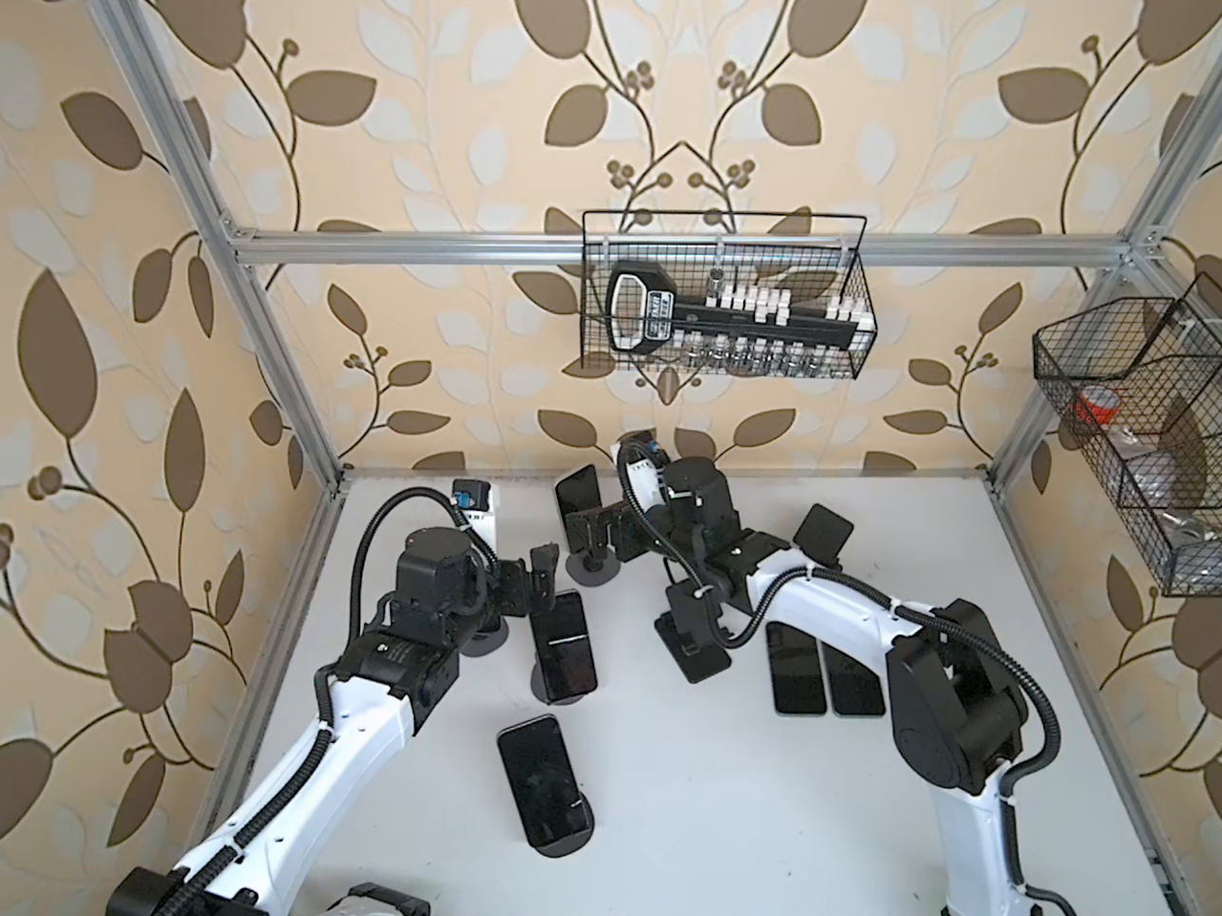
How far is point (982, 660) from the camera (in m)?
0.557
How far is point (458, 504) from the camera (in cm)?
67.2
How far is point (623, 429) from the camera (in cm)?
119.5
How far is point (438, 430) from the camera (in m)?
1.199
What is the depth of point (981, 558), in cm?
111.0
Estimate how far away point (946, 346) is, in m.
1.067
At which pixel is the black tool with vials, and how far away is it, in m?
(739, 325), 0.856 m
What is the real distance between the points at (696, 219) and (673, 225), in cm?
3.1
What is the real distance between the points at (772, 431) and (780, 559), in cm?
54.7
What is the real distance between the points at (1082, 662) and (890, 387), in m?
0.506
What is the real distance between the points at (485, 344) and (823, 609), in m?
0.693
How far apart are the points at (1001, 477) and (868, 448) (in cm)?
23.6
